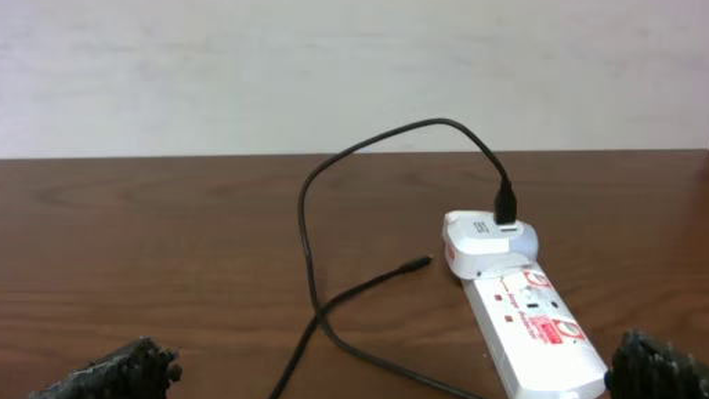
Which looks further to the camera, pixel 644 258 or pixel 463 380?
pixel 644 258

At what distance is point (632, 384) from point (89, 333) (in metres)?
0.360

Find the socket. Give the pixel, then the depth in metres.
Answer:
(535, 326), 0.292 metres

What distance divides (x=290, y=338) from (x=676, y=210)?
43.7 centimetres

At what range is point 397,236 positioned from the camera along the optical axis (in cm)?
43.5

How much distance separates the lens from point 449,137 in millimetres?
614

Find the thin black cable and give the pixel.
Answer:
[303, 209]

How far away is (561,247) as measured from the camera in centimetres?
41.5

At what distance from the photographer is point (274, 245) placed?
16.90 inches

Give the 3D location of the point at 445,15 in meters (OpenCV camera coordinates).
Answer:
(0.110, -0.221, 0.542)

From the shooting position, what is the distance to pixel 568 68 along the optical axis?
0.576 meters

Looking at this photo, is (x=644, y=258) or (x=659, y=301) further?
(x=644, y=258)

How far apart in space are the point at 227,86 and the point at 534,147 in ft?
1.379

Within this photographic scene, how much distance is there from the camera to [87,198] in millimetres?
518

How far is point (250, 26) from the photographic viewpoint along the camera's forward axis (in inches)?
21.16

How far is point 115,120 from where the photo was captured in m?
0.584

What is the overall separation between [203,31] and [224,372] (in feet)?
1.318

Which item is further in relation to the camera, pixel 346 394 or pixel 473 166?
pixel 473 166

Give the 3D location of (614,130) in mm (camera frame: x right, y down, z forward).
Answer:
(368, -98, 617)
